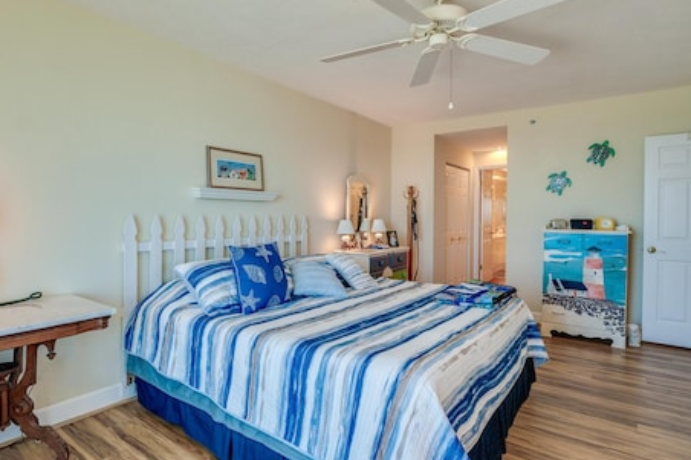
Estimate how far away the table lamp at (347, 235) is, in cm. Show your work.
Edges: (343, 218), (350, 249)
Physical size ≈ 33.4 cm
Size in pixels = √((350 - 343)² + (249 - 218)²) = 32 px
Focal length ≈ 420 px
Depth = focal length · physical size / size in pixels = 420 · 33.4 / 32 = 438.4 cm
